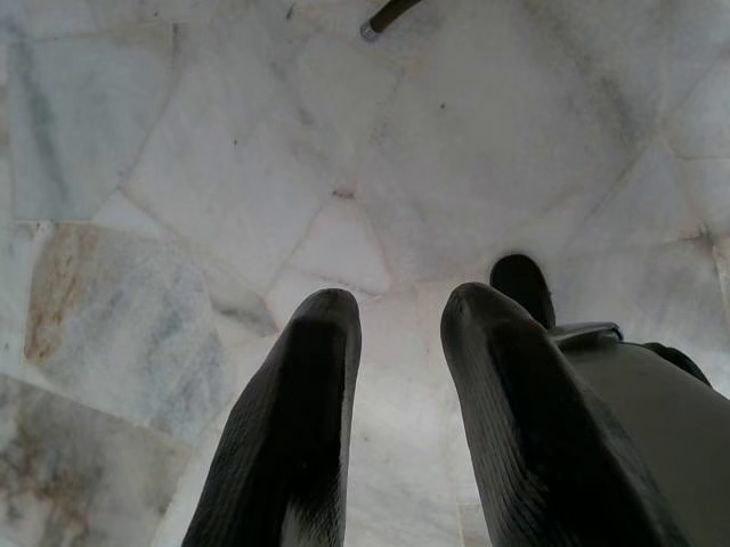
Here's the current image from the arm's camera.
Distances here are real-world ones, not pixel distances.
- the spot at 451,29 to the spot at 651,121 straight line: 28.9 cm
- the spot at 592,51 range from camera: 60.5 cm
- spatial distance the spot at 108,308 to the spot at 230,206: 29.8 cm
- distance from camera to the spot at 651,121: 59.4 cm
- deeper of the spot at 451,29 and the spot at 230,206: the spot at 230,206
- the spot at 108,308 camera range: 80.8 cm
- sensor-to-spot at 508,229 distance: 63.6 cm
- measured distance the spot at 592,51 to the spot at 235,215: 55.4 cm
